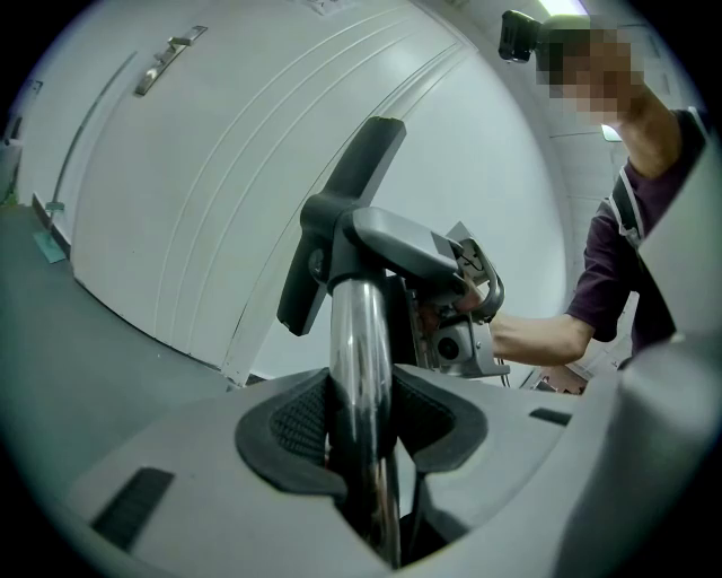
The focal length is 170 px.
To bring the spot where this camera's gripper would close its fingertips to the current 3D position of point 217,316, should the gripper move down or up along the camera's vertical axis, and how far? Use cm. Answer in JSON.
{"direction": "down", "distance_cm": 4.5}

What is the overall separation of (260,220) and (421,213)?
1.760 feet

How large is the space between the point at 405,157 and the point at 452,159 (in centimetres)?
23.2

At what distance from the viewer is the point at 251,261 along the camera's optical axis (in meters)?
0.455

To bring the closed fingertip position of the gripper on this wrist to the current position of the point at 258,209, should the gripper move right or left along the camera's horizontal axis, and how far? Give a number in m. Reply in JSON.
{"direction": "left", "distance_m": 0.299}

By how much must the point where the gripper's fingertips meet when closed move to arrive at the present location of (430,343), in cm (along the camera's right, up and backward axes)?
(5.3, 0.3, -3.1)

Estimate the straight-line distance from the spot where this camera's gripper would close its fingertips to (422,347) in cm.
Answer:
5.4

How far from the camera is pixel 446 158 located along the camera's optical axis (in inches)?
20.88

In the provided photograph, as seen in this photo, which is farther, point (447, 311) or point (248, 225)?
point (248, 225)

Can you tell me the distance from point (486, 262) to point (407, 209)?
19.62 inches

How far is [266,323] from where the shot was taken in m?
0.529

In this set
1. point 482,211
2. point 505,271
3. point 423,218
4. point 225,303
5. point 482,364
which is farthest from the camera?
point 505,271

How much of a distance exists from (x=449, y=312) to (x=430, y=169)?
0.625 metres

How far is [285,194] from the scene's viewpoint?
427mm

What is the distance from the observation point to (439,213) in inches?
23.58

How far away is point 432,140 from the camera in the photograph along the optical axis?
1.612 feet

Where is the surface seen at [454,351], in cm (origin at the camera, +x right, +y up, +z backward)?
(7.7, -5.4, -12.7)

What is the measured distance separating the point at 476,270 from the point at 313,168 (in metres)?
0.500

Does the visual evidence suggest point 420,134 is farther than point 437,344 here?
Yes

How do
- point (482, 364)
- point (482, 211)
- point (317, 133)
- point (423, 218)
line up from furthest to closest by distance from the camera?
point (482, 211) → point (423, 218) → point (317, 133) → point (482, 364)

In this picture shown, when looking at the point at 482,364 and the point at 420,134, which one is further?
the point at 420,134

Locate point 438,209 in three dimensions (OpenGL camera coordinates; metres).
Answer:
(0.296, 0.301, -0.592)

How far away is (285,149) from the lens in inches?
14.99

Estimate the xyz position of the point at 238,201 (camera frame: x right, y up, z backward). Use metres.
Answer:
(-0.345, 0.241, -0.388)

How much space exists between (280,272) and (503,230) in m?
1.099

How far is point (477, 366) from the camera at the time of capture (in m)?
0.114

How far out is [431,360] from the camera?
0.451ft
